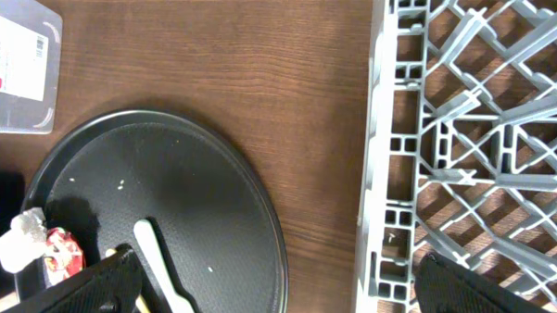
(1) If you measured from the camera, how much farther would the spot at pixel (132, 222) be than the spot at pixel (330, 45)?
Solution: approx. 1.9 inches
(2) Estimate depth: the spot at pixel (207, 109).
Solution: approx. 13.7 inches
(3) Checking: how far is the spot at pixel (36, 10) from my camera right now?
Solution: approx. 14.5 inches
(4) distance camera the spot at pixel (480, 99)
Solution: approx. 10.5 inches
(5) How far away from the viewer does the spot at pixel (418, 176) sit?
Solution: approx. 10.6 inches
